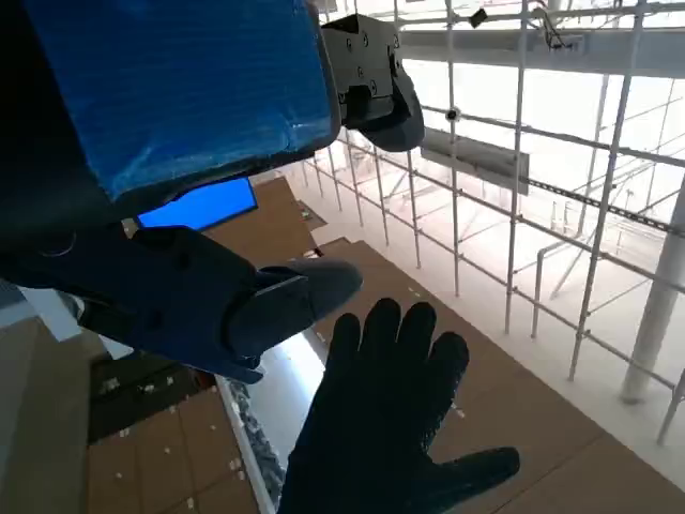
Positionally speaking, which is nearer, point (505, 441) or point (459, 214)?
point (505, 441)

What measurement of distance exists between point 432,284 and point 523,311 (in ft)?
2.951

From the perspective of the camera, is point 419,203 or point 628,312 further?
point 419,203

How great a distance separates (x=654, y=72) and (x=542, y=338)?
176.7cm

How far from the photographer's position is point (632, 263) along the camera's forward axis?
2.638m

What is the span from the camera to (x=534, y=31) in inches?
94.35

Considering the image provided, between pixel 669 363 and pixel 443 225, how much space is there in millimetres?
2037

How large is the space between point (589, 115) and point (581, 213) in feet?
2.035

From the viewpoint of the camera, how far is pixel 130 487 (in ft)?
7.366

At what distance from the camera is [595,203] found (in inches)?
105.07

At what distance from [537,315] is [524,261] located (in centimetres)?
43.8

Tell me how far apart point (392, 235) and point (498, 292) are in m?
1.349

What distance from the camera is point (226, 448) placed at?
241.0 cm

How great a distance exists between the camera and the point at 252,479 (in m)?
2.231

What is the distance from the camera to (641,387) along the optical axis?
7.926 ft

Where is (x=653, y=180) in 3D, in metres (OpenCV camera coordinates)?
(1.769, -0.449, 2.354)

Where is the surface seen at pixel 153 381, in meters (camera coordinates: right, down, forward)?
(-1.309, 0.851, 2.912)

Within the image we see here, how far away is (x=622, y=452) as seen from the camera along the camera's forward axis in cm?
190.4

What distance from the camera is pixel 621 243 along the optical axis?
8.750ft

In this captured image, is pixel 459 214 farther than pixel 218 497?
Yes

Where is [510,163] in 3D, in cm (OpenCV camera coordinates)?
(125.5, -71.7, 310.8)

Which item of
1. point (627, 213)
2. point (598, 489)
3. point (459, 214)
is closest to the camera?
point (598, 489)

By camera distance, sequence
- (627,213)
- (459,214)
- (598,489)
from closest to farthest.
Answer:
(598,489), (627,213), (459,214)
